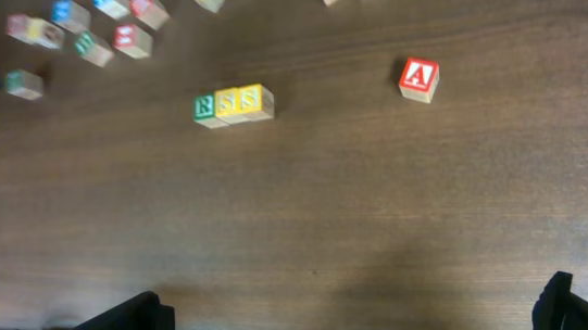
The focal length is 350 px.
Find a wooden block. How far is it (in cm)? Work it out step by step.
Pixel: (25, 83)
Opposite edges: (21, 97), (29, 72)
Span in the image = sqrt((29 - 21)**2 + (97 - 72)**2) = 26 px
Physical span ~ 4.1 cm
Depth = focal length * physical span / span in the image = 350 * 4.1 / 26 = 55.2 cm
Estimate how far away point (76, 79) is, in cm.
53.4
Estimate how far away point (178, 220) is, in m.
0.443
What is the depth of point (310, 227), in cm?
38.8
